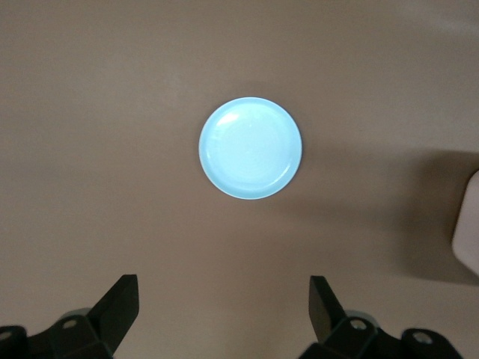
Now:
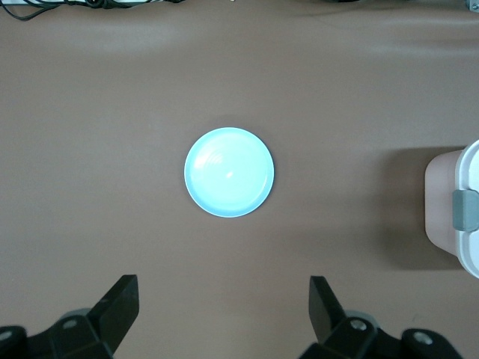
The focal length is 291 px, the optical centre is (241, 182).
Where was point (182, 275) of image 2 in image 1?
[184, 250]
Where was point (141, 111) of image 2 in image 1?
[157, 63]
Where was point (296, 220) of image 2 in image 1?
[315, 210]
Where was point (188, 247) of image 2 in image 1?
[194, 223]
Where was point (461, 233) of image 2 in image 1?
out of view
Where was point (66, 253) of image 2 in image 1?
[63, 210]
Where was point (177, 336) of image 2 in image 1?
[173, 307]
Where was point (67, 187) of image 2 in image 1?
[67, 140]
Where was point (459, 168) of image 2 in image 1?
out of view
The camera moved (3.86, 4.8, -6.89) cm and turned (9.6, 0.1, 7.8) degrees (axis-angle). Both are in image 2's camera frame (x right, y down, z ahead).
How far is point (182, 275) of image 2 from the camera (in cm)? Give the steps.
Same point in image 1: (184, 250)
Lens distortion: small
Without the rotation = (184, 250) rotated by (-9.6, -0.1, -7.8) degrees = (194, 312)
Shift in y = 312 - 275 = 37 px
Pixels from centre = 312 - 182 = 130 px
Depth = (focal length * move down - pixels from centre * move ahead) / shift = (291 * 4.8 - 130 * (-6.89)) / 37 = (1396.8 - (-895.7)) / 37 = 2292.5 / 37 = 62.0 cm
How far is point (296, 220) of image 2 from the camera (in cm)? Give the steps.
Same point in image 1: (315, 210)
Lens distortion: small
Without the rotation = (315, 210) rotated by (-9.6, -0.1, -7.8) degrees = (323, 250)
Shift in y = 250 - 220 = 30 px
Pixels from centre = 250 - 182 = 68 px
Depth = (focal length * move down - pixels from centre * move ahead) / shift = (291 * 4.8 - 68 * (-6.89)) / 30 = (1396.8 - (-468.52)) / 30 = 1865.32 / 30 = 62.2 cm
